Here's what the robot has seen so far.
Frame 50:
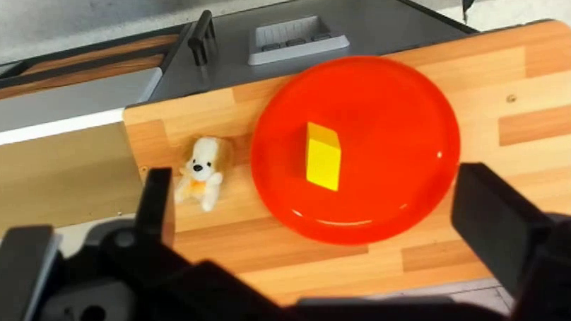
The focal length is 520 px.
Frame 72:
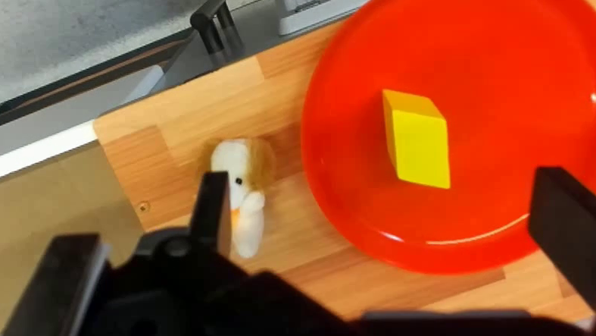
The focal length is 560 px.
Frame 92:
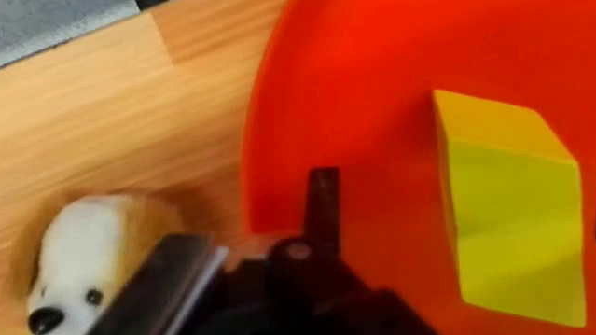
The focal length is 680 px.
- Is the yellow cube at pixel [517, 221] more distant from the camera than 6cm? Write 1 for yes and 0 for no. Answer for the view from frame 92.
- 1
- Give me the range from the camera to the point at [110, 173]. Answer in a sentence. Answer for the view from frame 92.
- The distance from the camera to the point at [110, 173] is 19.7cm.
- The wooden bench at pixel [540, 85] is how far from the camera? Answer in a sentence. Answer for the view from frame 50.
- In camera coordinates, the wooden bench at pixel [540, 85] has a depth of 46.3cm.
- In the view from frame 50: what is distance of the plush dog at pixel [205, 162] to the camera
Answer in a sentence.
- The range from the camera to the plush dog at pixel [205, 162] is 45.4cm.
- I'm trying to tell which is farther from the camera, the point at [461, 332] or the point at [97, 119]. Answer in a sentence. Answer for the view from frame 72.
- Ranking the point at [461, 332] and the point at [97, 119] by depth, the farther comes out as the point at [97, 119].
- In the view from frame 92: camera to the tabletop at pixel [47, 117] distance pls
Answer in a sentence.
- The camera is separated from the tabletop at pixel [47, 117] by 19.3cm.
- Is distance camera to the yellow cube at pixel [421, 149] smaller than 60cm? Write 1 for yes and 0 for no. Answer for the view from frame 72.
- 1
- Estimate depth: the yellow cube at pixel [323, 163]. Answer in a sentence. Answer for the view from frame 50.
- The camera sees the yellow cube at pixel [323, 163] at a depth of 43.9cm.
